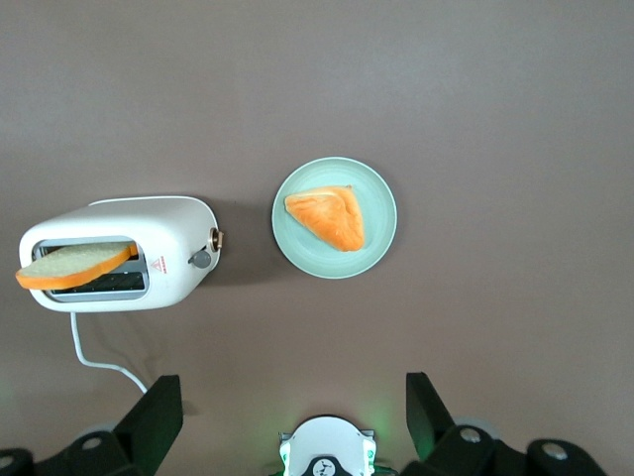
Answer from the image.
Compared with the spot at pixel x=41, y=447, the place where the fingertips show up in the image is higher.
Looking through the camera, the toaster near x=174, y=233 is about 19 in away.
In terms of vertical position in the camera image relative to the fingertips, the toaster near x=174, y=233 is further up.
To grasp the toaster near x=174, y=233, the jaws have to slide left.
